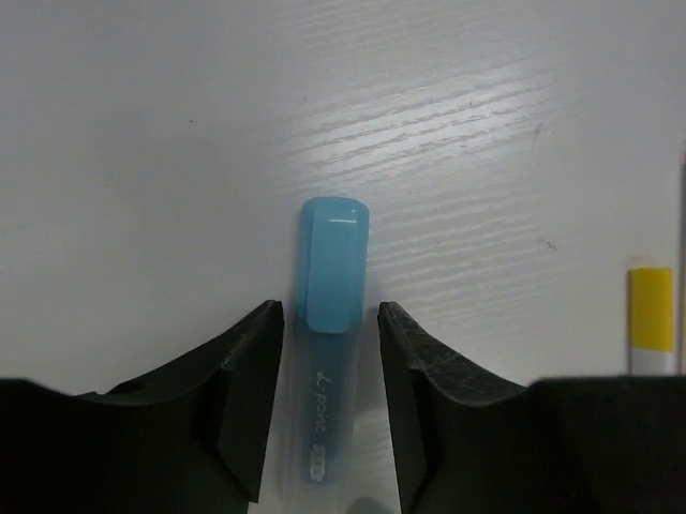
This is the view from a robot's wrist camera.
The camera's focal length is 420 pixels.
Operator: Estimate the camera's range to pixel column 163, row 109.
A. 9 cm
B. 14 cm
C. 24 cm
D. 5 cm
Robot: B
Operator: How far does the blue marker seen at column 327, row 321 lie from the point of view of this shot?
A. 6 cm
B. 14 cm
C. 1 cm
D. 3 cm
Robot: B
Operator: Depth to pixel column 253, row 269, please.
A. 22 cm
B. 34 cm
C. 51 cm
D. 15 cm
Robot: D
